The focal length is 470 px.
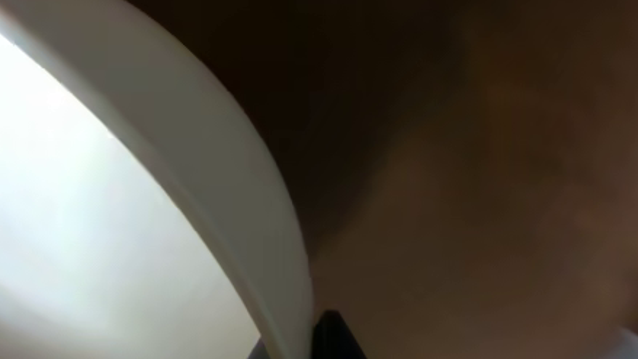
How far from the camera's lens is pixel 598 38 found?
17.8 centimetres

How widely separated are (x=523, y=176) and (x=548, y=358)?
103 millimetres

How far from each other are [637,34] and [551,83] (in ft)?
0.12

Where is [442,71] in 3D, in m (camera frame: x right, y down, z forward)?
(0.045, -0.039, 0.174)

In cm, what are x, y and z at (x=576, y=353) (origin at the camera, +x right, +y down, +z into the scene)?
(12.7, 8.6, 24.1)

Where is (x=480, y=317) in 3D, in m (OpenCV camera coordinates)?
(0.074, 0.064, 0.222)

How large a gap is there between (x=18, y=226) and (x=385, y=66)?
12.8cm

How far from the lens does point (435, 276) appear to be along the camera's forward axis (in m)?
0.21

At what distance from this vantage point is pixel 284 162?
178 millimetres

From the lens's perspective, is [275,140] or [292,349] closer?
[292,349]

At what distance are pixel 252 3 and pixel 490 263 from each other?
0.15 metres

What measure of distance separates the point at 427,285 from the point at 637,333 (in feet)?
0.39

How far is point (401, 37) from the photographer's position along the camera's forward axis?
167mm

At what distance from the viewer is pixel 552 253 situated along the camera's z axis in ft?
0.70

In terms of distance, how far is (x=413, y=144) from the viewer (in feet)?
0.60

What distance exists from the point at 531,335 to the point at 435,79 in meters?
0.14

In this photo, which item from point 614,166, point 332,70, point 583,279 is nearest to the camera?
point 332,70

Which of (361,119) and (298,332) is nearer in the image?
(298,332)

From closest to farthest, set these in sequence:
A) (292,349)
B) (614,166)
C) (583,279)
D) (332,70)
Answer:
(292,349), (332,70), (614,166), (583,279)

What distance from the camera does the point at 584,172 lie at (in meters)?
0.20

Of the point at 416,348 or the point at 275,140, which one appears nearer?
the point at 275,140

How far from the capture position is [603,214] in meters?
0.21

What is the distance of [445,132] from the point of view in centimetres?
18.4
